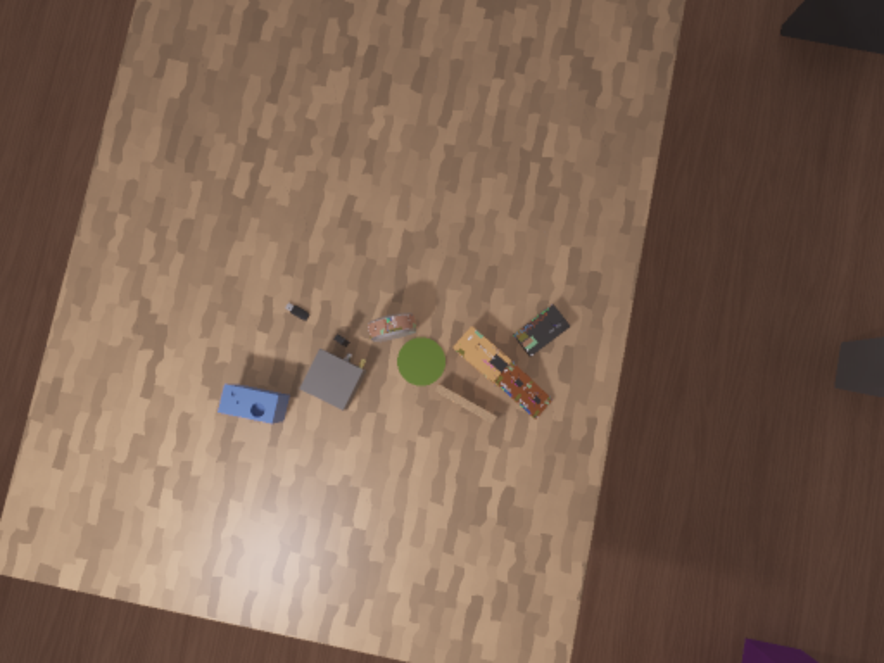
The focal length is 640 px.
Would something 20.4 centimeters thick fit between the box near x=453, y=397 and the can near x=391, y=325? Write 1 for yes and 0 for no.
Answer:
0
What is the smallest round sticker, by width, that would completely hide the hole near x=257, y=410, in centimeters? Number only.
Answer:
2.5
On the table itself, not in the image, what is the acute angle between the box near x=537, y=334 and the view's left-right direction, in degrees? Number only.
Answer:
37
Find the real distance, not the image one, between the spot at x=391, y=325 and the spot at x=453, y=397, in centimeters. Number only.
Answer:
17.3
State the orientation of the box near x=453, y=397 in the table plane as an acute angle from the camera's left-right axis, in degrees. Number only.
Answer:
29
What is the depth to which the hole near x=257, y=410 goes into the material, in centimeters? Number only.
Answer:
1.8
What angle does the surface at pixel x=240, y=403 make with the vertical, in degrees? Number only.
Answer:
89
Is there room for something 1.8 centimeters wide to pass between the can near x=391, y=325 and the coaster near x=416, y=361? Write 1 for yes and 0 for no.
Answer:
0
